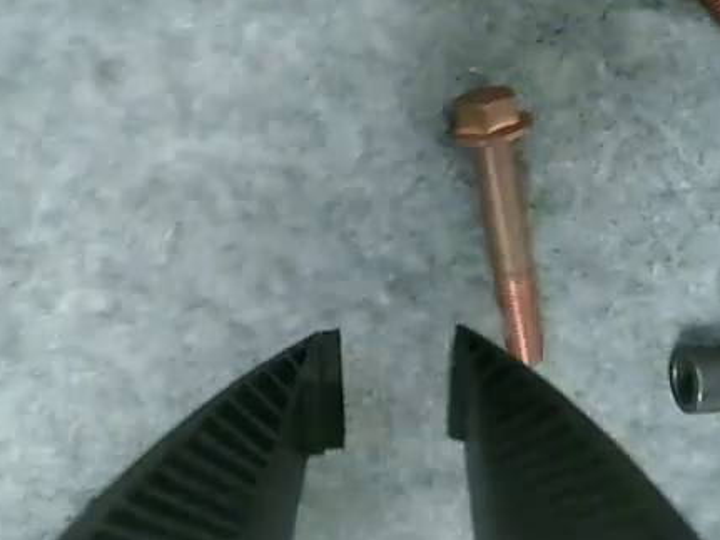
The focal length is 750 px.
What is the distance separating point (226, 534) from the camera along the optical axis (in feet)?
0.30

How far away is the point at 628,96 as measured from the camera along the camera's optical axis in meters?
0.18

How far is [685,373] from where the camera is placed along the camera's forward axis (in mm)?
207

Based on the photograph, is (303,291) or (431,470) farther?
(431,470)

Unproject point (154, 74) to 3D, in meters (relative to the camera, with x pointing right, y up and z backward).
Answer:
(-0.048, 0.046, -0.177)

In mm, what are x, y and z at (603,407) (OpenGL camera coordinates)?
(70, -39, -216)

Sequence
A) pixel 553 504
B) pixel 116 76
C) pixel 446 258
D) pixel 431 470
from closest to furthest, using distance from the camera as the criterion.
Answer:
pixel 553 504, pixel 116 76, pixel 446 258, pixel 431 470

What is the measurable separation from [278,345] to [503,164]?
77 millimetres

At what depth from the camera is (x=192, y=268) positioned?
195 millimetres

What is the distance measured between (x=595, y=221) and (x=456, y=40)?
0.197 ft

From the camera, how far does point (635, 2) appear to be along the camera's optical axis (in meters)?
0.18

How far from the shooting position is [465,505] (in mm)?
227

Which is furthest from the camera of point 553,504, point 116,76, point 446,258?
point 446,258

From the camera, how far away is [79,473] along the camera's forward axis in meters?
0.22

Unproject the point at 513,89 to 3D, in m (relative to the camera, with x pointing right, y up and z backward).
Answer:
(0.038, 0.044, -0.182)

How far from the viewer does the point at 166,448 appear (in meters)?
0.10

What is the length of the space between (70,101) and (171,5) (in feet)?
0.11

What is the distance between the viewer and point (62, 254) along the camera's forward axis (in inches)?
7.58

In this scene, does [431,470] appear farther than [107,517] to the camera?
Yes

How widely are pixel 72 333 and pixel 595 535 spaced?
15.6cm

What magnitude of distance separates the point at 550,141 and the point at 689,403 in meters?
0.08

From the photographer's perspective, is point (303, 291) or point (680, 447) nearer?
point (303, 291)

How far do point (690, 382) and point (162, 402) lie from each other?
14.4cm
